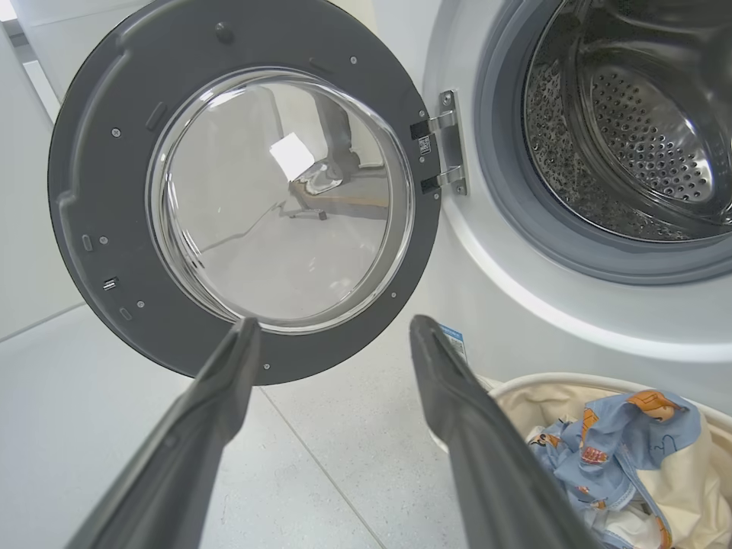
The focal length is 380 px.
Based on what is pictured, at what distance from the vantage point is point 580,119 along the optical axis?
623mm

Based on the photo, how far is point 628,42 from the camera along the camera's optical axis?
1.908 ft

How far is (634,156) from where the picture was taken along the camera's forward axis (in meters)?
0.65

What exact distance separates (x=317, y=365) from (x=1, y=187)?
178.7 centimetres

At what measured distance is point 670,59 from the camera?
22.17 inches

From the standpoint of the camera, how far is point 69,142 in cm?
33.4

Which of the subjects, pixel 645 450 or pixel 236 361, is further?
pixel 645 450

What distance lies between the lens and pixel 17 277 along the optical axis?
60.68 inches

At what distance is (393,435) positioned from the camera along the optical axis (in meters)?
0.73

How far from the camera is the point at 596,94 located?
64.3cm

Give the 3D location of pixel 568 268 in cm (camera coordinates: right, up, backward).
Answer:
(25.8, 0.7, -50.1)

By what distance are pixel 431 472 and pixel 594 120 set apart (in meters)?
0.65

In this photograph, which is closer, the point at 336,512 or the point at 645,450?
the point at 645,450

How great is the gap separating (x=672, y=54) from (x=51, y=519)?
1.40 meters

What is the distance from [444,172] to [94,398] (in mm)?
1242

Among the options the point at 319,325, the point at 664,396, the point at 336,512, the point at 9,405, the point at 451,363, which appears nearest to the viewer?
the point at 451,363

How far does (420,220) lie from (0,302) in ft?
6.56

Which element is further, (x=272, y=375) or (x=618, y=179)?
(x=618, y=179)

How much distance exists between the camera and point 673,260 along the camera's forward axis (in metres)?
0.40

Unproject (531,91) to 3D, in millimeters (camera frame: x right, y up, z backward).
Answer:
(220, 244, -514)

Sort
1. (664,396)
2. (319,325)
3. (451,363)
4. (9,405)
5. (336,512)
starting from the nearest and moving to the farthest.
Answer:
(451,363)
(664,396)
(319,325)
(336,512)
(9,405)

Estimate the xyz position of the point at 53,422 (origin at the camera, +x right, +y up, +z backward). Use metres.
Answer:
(-0.954, -0.453, -1.046)

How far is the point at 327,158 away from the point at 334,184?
0.03 m
